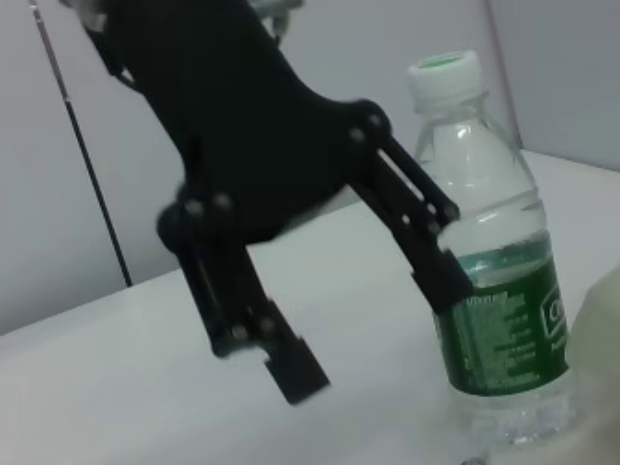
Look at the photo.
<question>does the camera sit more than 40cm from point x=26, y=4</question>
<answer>Yes.</answer>
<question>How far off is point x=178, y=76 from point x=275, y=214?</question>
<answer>Around 5.4cm.</answer>
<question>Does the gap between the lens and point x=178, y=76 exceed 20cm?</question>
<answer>Yes.</answer>
